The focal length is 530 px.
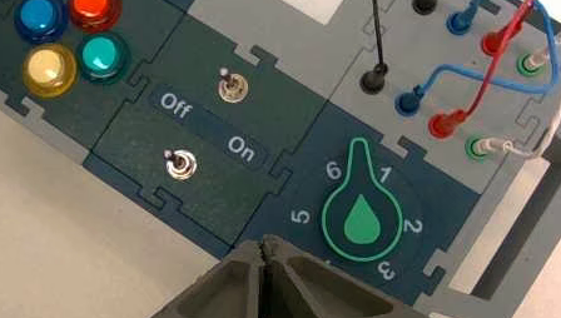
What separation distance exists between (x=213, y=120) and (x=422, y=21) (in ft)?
0.437

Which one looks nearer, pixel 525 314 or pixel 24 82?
pixel 24 82

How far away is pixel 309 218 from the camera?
0.984 feet

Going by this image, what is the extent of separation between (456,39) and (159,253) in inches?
9.32

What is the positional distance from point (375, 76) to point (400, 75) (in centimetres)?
1.9

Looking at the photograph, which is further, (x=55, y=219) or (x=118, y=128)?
(x=55, y=219)

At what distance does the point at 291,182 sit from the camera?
11.90 inches

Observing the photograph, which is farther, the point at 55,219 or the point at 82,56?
the point at 55,219

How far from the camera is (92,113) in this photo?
30.5 cm

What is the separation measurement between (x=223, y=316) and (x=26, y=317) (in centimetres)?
34.2

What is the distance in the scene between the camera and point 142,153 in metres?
0.303

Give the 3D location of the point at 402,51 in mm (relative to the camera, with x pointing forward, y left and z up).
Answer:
(313, -69, 61)

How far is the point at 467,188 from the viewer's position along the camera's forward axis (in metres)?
0.304

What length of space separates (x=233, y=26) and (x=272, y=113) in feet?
0.187

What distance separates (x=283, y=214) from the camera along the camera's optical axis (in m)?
0.300

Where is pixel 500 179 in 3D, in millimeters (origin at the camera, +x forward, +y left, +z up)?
(305, -120, -11)

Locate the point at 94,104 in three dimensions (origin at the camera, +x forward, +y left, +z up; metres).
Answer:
(0.306, 0.110, 0.032)

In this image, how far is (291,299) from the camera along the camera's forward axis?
0.105 meters

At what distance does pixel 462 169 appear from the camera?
0.305 m

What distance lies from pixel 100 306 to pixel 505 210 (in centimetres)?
27.6

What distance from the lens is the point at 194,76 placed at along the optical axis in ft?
1.013
